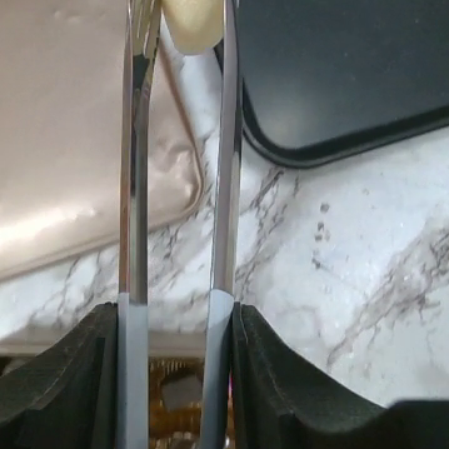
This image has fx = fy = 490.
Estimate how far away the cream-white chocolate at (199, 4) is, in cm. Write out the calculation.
Physical size ~ 1.8 cm
Edges: (163, 4), (223, 4)
Apparent size = 223 - 163 = 60 px
Distance from the camera = focal length * physical size / apparent size = 490 * 1.8 / 60 = 14.7 cm
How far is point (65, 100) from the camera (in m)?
0.300
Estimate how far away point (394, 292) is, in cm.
31.3
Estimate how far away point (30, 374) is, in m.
0.091
